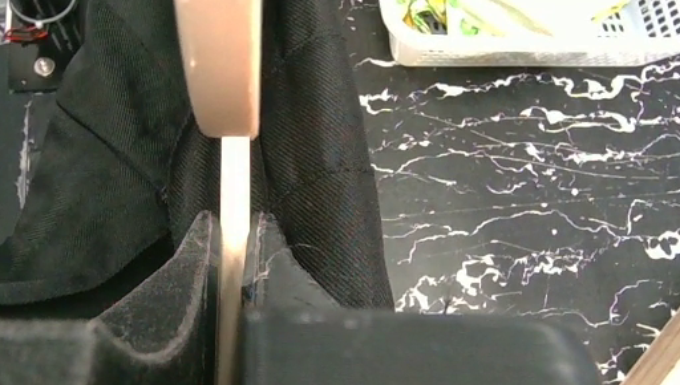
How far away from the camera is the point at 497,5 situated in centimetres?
57.3

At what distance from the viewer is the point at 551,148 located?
602 millimetres

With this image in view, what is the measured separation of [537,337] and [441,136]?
56.0 centimetres

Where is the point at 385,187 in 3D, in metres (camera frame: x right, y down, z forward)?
(0.042, -0.005, 0.557)

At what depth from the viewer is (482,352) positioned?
34mm

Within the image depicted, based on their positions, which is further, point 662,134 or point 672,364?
point 662,134

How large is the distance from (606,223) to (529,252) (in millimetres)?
87

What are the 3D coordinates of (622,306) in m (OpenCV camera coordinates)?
(0.256, 0.103, 0.567)

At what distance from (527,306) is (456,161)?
0.482 ft

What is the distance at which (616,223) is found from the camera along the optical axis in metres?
0.591

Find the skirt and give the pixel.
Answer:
(104, 125)

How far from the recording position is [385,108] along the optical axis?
58.3cm

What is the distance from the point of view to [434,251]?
21.59 inches

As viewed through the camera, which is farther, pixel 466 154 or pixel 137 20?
pixel 466 154

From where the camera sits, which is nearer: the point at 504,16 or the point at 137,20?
the point at 137,20

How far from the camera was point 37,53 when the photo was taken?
52.5 centimetres

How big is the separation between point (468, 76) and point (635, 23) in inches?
7.88

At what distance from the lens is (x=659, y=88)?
25.49 inches
